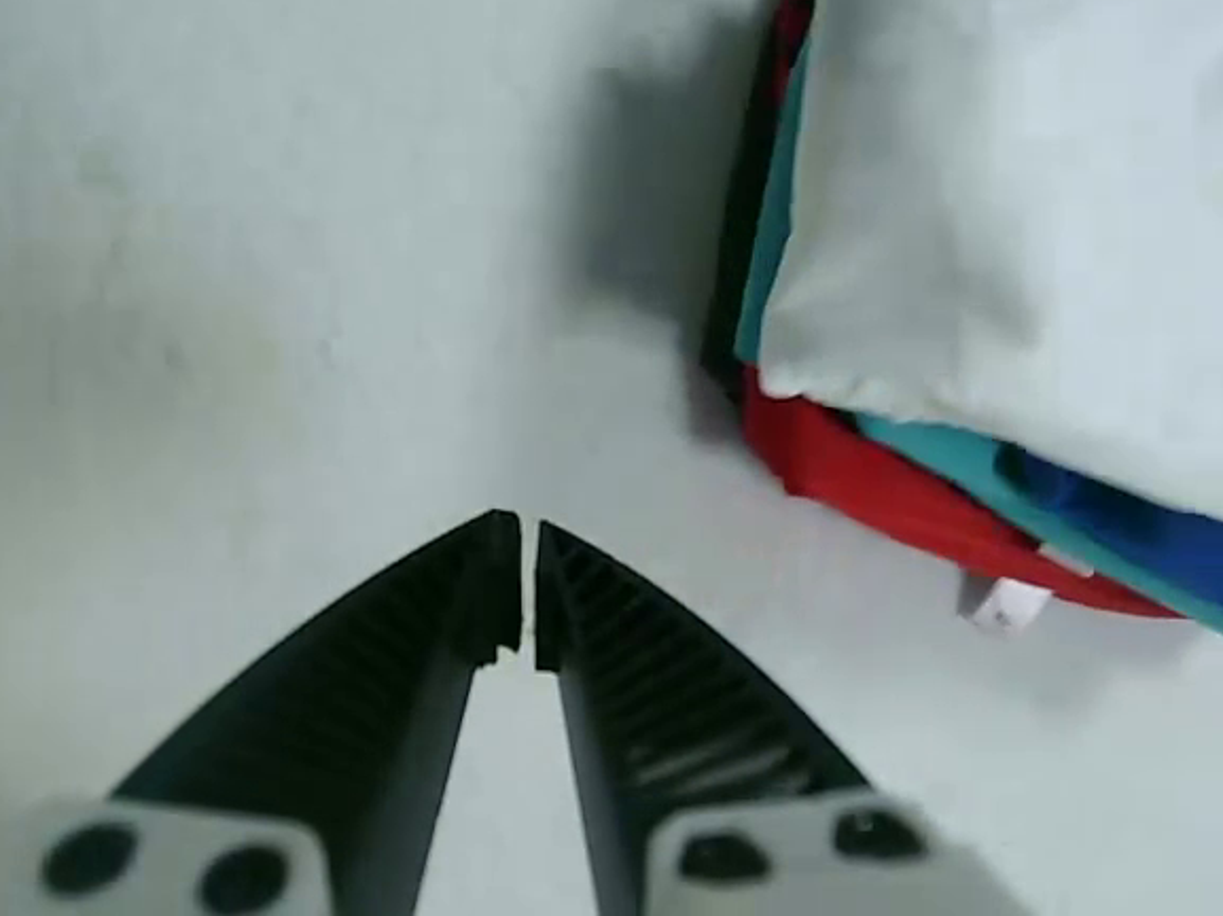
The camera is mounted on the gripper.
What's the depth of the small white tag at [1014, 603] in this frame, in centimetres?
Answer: 25.2 centimetres
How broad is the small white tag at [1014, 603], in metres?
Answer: 0.014 metres
